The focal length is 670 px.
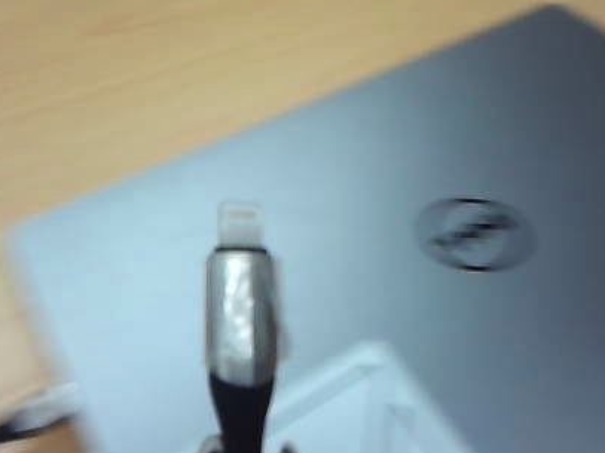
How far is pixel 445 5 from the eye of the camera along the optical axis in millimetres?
436

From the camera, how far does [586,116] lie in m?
0.325

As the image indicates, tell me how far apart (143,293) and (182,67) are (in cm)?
18.1

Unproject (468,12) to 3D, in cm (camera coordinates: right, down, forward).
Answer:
(10.7, -13.8, 42.9)

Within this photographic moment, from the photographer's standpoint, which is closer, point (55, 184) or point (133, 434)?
point (133, 434)

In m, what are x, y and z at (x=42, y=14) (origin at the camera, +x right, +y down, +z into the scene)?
(-0.169, -0.139, 0.440)

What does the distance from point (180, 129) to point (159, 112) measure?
0.066 feet

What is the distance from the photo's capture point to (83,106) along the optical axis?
374 millimetres

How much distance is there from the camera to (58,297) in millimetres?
260

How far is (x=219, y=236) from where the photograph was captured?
0.913 feet

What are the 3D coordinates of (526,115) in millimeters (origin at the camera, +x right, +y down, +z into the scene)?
(110, -54, 327)

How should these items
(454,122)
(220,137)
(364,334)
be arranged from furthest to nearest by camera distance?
(220,137) > (454,122) > (364,334)

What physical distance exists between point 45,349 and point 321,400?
0.380 ft

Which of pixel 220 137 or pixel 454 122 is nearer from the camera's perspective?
pixel 454 122

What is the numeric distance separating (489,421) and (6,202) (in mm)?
239

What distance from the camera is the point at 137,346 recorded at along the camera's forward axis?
0.245 meters

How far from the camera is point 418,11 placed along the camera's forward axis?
17.02 inches

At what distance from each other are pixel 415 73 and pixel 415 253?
0.122m

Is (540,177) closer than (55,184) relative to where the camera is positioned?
Yes

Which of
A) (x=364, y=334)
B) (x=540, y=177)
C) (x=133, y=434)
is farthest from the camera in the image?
(x=540, y=177)

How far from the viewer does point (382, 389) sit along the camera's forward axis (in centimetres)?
23.2

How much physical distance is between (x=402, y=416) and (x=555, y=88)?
200 mm

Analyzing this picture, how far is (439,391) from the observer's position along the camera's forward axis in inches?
9.09
